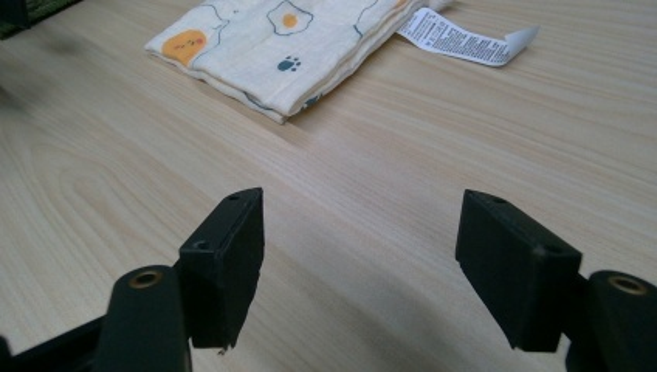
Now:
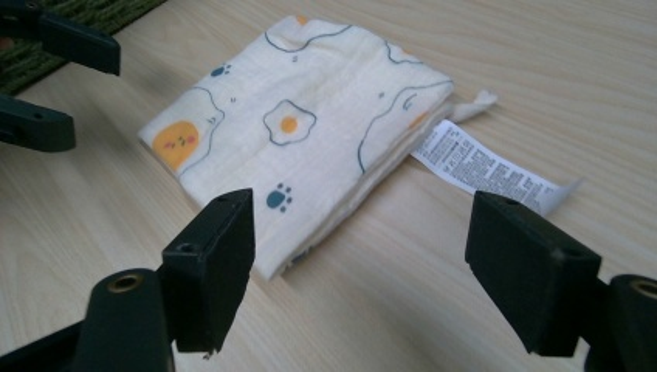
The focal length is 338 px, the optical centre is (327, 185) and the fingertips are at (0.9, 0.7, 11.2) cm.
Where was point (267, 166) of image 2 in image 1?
[274, 49]
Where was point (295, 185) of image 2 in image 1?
[301, 55]
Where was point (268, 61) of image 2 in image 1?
out of view
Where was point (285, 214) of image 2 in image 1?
[296, 71]
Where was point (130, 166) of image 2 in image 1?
[139, 72]
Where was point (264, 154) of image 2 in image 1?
[270, 41]
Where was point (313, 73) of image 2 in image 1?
out of view
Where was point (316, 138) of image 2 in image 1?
[315, 28]
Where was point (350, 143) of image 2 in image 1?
[345, 26]
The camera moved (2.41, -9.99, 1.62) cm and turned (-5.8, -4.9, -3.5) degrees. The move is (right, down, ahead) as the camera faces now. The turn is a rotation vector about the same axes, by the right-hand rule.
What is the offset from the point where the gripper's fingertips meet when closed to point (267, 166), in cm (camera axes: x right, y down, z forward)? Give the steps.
In image 1: (274, 49)
Lens distortion: small
Without the rotation = (274, 49) rotated by (5.8, 4.9, 3.5) degrees = (311, 7)
Parallax in y = 7 − 166 = -159 px
Pixels from centre = 7 − 185 = -178 px
Depth = (focal length × move down − pixels from centre × move ahead) ÷ parallax = (338 × (-9.99) − (-178) × 1.62) ÷ (-159) = (-3376.62 − (-288.36)) ÷ (-159) = -3088.26 ÷ (-159) = 19.4 cm
Right of the camera = (x − centre x) × depth ÷ focal length = (267 − 327) × 19.4 ÷ 338 = -3.4 cm
Down from the camera = (y − centre y) × depth ÷ focal length = (166 − 185) × 19.4 ÷ 338 = -1.1 cm
Offset = (right, down, depth) − fingertips = (-3.4, -1.1, 19.4) − (0.9, 0.7, 11.2) = (-4.3, -1.8, 8.2) cm
Between the fingers? no
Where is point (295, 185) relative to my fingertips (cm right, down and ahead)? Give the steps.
In image 1: (301, 55)
Lens distortion: small
Without the rotation = (301, 55) rotated by (5.8, 4.9, 3.5) degrees = (339, 14)
Parallax in y = 14 − 185 = -171 px
Pixels from centre = 14 − 185 = -171 px
Depth = (focal length × move down − pixels from centre × move ahead) ÷ parallax = (338 × (-9.99) − (-171) × 1.62) ÷ (-171) = (-3376.62 − (-277.02)) ÷ (-171) = -3099.6 ÷ (-171) = 18.1 cm
Right of the camera = (x − centre x) × depth ÷ focal length = (295 − 327) × 18.1 ÷ 338 = -1.7 cm
Down from the camera = (y − centre y) × depth ÷ focal length = (185 − 185) × 18.1 ÷ 338 = 0.0 cm
Offset = (right, down, depth) − fingertips = (-1.7, 0.0, 18.1) − (0.9, 0.7, 11.2) = (-2.6, -0.7, 6.9) cm
Between the fingers? no
